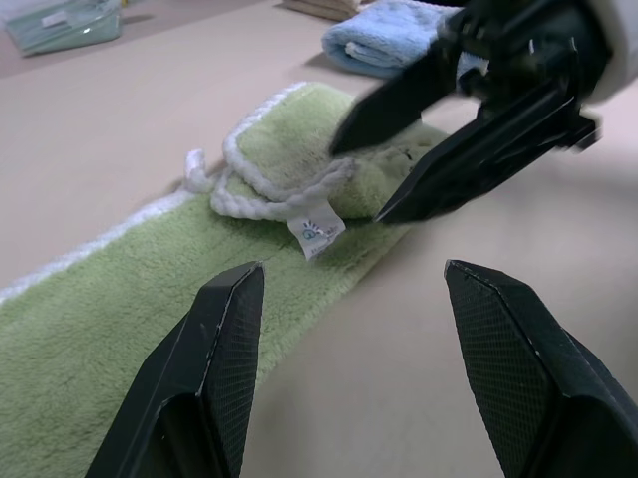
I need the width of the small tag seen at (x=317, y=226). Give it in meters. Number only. 0.023
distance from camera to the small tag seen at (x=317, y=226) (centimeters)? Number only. 19.1
